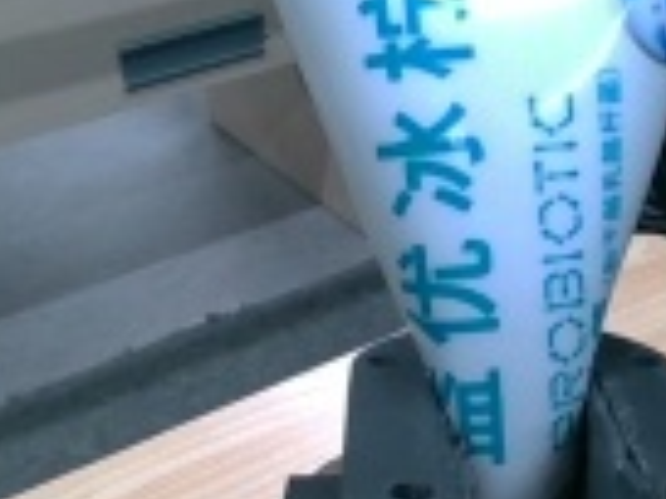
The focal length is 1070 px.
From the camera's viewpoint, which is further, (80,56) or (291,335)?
(291,335)

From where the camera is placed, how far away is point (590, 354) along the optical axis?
0.289 ft

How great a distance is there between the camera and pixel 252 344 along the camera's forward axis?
1.52 metres

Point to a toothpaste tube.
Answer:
[472,90]

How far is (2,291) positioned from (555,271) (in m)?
1.69

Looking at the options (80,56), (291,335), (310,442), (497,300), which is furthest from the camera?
(291,335)

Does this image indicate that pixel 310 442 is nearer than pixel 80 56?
Yes

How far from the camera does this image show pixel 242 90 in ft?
6.58

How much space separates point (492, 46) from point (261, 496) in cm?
37.8

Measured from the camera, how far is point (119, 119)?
2.21 metres

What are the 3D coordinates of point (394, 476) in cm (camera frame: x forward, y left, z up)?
(7.9, -0.5, -1.7)

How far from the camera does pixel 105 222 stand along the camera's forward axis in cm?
184.9

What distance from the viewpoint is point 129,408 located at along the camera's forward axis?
4.659 feet

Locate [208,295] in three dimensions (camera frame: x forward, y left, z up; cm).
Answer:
(163.5, 18.7, -7.4)

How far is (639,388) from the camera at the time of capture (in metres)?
0.09

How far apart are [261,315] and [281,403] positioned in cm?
110.3

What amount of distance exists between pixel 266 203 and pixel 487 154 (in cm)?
179.8

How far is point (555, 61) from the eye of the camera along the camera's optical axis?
0.253 feet
